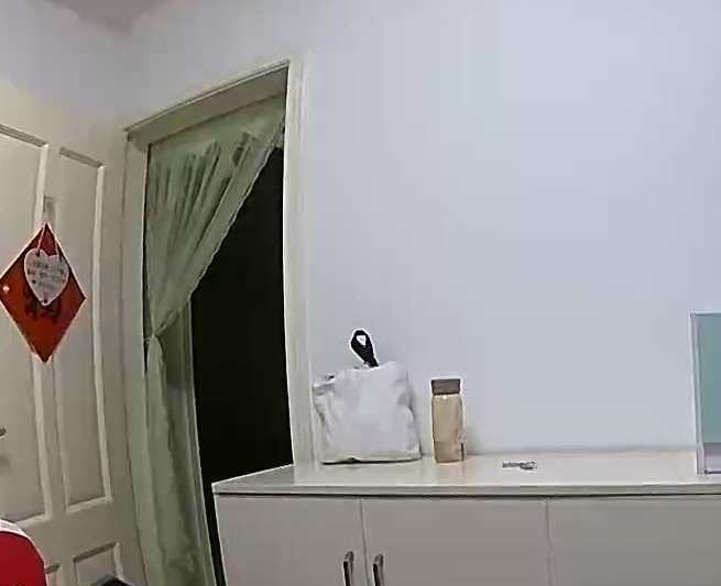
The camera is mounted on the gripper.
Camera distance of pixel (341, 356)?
That's 6.2 feet.

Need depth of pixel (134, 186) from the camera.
8.5 feet, roughly.

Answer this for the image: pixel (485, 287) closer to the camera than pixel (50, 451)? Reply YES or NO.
YES

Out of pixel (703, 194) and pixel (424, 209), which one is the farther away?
Pixel (424, 209) is the farther one.

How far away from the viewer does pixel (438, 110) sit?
Close to 6.0 feet.

